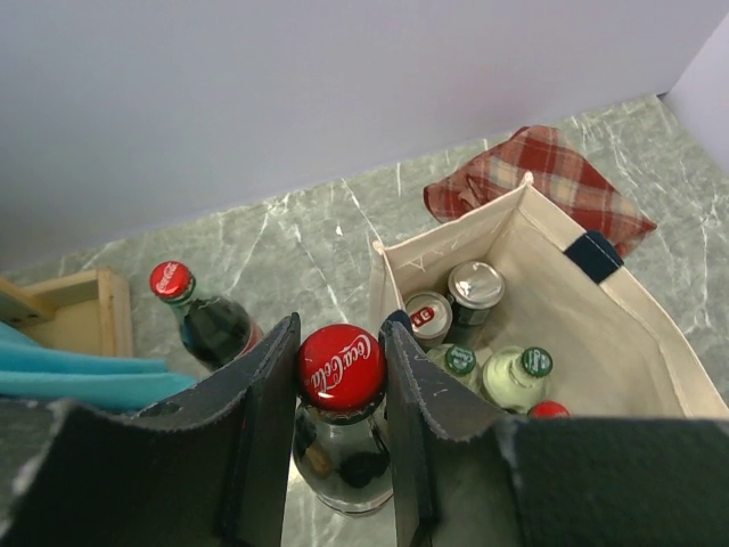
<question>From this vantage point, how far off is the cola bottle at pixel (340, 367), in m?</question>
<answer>0.100</answer>
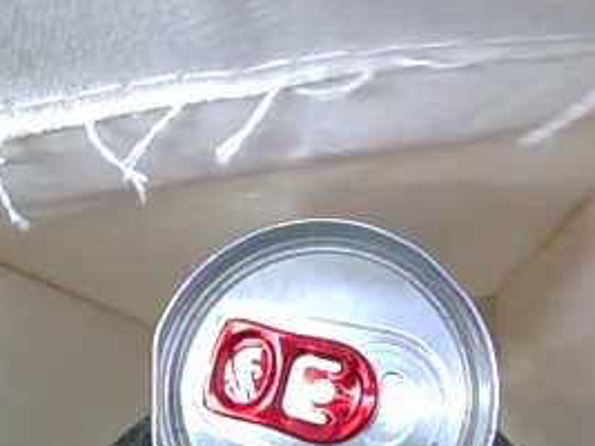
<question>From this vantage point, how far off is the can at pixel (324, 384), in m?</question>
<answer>0.124</answer>
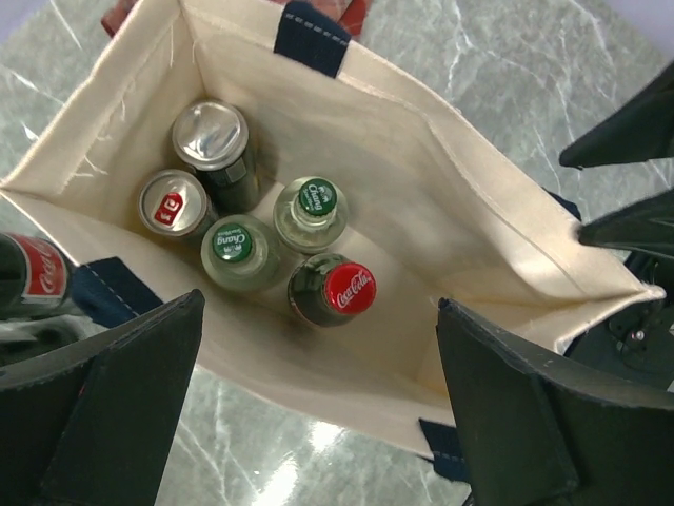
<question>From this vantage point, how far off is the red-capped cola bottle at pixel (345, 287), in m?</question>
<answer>0.210</answer>
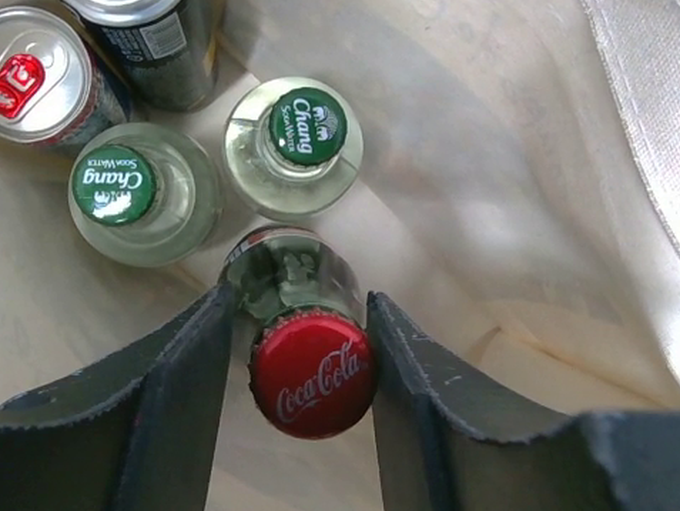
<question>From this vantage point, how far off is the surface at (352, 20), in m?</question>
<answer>0.224</answer>
